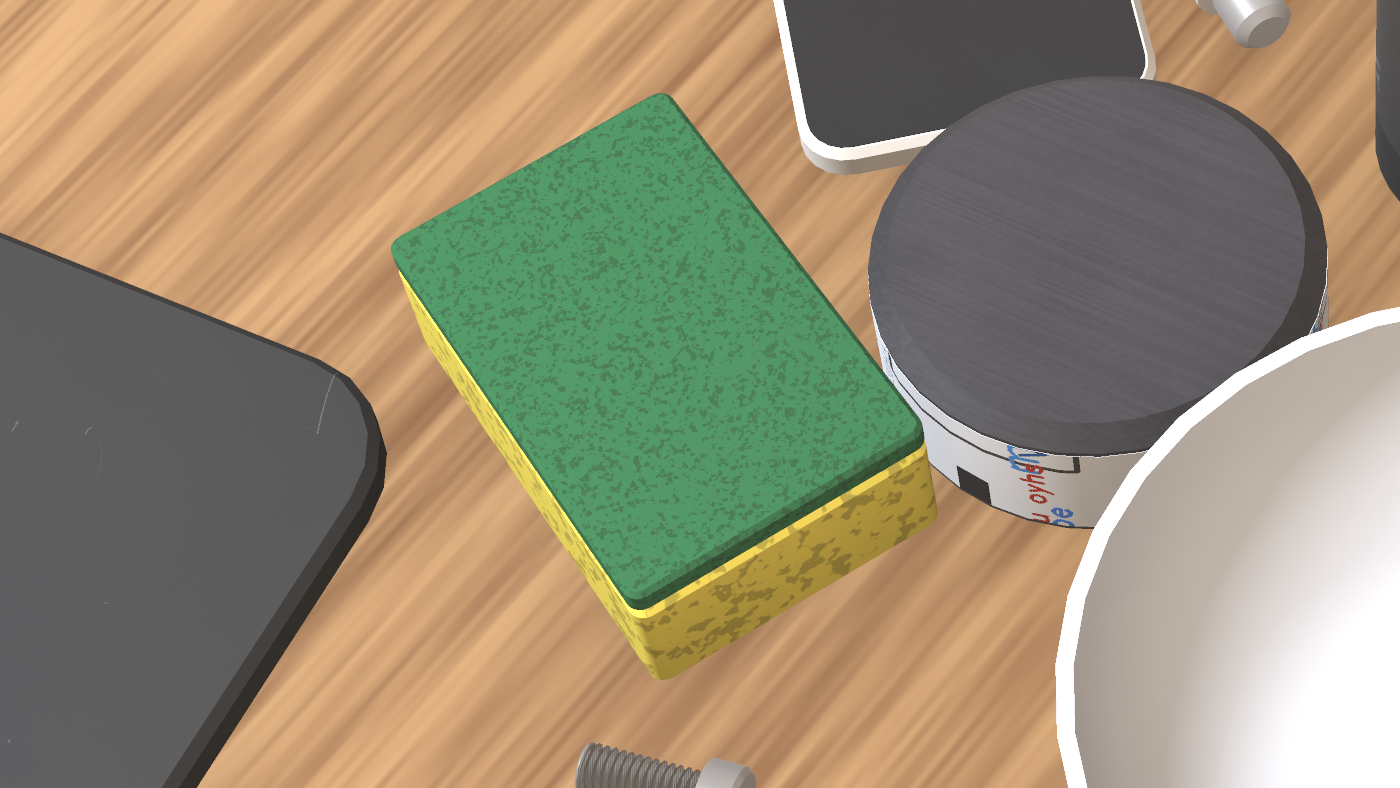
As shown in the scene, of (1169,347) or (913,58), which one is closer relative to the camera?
(1169,347)

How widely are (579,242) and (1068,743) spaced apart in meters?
0.15

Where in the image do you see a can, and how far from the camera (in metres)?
(1086,282), 0.665 metres

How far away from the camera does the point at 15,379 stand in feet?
2.36

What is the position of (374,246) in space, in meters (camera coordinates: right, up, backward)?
(-0.066, 0.030, -0.737)

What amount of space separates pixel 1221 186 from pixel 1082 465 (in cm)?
6.1

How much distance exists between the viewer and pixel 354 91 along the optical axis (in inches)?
29.91

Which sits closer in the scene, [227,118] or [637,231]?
[637,231]

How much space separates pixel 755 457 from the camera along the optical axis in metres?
0.66

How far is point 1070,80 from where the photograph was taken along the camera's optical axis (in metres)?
0.69

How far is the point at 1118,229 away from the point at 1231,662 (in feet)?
0.28

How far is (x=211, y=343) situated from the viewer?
71.8 centimetres

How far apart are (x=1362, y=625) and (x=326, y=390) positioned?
205mm

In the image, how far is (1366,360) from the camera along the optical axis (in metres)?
0.63

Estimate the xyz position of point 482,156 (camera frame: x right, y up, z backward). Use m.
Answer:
(-0.045, 0.049, -0.745)

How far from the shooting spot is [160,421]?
2.327 feet

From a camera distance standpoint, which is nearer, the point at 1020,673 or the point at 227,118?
the point at 1020,673

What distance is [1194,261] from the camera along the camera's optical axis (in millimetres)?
664
